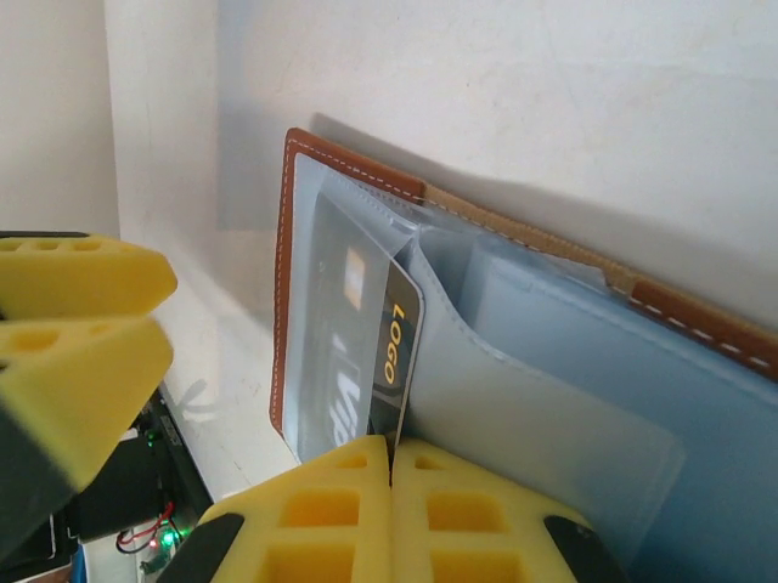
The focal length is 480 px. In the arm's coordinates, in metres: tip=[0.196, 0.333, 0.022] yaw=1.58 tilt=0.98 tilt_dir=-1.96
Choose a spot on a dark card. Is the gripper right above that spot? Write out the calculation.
Dark card: pixel (395, 352)
Going straight down, the gripper lands at: (442, 445)
Gap right in the image: about 0.001 m
Gap up in the image: about 0.023 m
Image right, in the arm's axes = (cos(yaw), sin(yaw)) = (cos(1.58), sin(1.58)) = (-0.009, 1.000)
Image up, in the arm's axes = (-sin(yaw), cos(yaw)) = (-1.000, -0.009)
Move = gap right * image right + gap up * image up = 0.001 * (-0.009, 1.000) + 0.023 * (-1.000, -0.009) = (-0.023, 0.001) m
Goal = tip + move = (0.196, 0.333) + (-0.023, 0.001) = (0.173, 0.334) m
Length of the move = sqrt((-0.023)^2 + 0.001^2) = 0.023 m
Lined up (within 0.02 m)? 0.023 >= 0.02, so no
